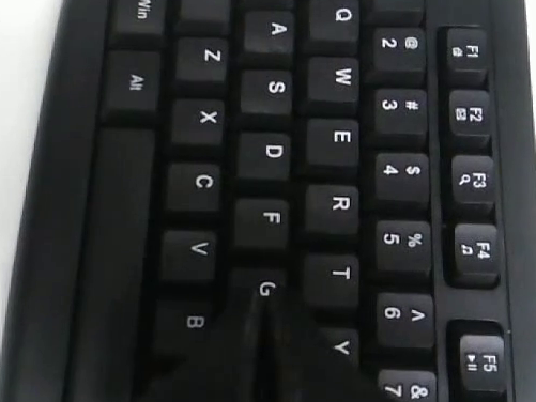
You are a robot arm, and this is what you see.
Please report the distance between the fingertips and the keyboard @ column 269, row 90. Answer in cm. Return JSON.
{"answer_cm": 7.4}

